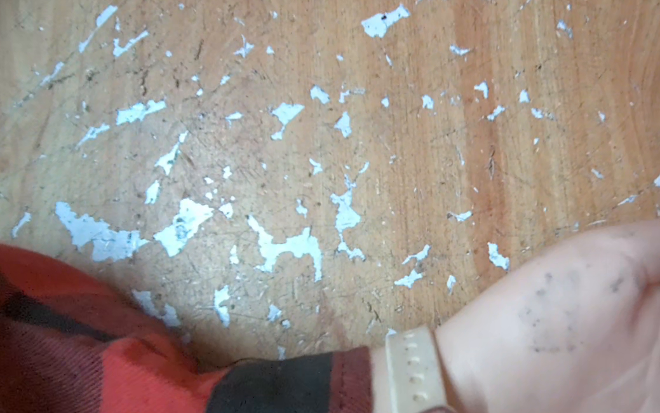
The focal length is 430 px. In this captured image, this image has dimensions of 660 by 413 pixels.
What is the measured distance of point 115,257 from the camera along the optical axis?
7.41 inches

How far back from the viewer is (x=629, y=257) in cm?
10.2

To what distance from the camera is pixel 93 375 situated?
11.9 centimetres

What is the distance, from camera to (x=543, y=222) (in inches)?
6.09

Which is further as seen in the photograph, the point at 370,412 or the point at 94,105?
the point at 94,105

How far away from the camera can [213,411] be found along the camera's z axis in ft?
0.364

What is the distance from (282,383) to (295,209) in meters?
0.075

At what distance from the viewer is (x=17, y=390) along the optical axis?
11.8 centimetres

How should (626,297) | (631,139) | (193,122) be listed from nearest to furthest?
(626,297) → (631,139) → (193,122)

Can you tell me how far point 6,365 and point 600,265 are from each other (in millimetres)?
154

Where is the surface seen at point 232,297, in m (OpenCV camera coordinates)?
(-0.036, 0.034, 0.175)

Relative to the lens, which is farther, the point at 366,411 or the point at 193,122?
the point at 193,122

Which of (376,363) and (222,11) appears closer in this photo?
(376,363)

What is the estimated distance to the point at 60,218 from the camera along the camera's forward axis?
19.7 cm

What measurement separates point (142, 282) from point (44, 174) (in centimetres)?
5.9

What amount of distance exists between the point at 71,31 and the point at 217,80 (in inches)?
2.57

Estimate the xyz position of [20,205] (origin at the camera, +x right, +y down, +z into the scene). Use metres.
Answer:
(-0.118, 0.002, 0.201)

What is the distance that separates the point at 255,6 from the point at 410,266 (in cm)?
12.1

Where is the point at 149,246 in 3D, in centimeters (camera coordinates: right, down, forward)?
(-6.8, 1.6, 18.6)

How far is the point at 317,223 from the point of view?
0.174m

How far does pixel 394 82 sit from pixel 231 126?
0.068 m

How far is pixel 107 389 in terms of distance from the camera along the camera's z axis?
11.7 cm

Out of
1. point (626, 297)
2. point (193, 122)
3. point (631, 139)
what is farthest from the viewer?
point (193, 122)
